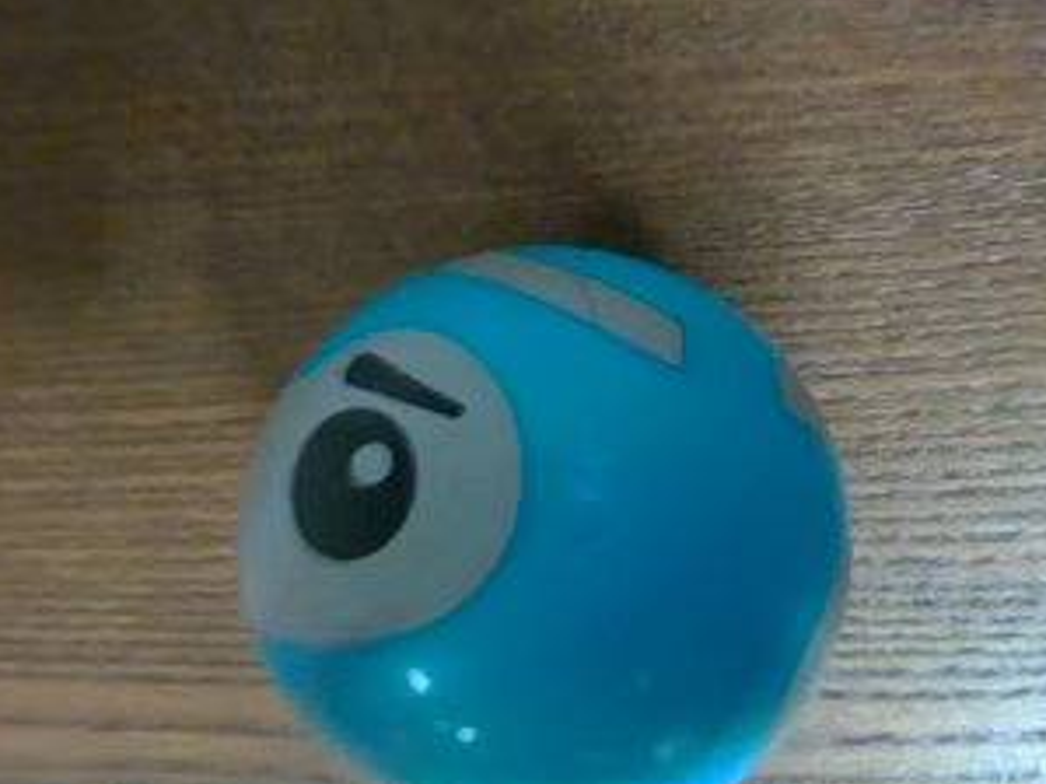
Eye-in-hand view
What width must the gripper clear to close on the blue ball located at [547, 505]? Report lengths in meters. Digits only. 0.053
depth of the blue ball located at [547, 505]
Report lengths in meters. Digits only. 0.090
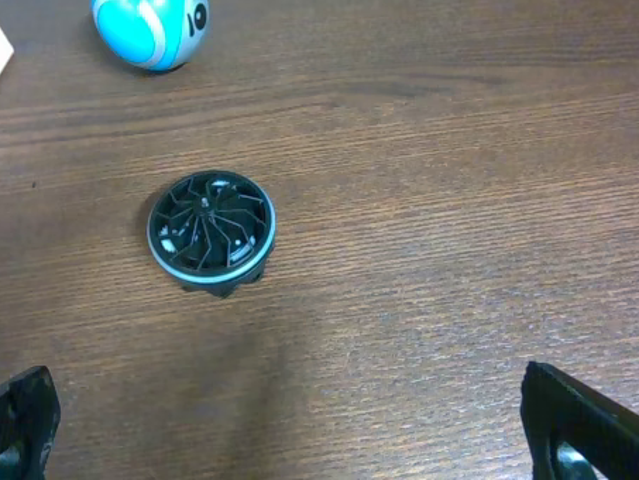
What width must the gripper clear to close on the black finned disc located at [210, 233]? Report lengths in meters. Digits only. 0.052
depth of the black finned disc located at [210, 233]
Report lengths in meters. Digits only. 0.184
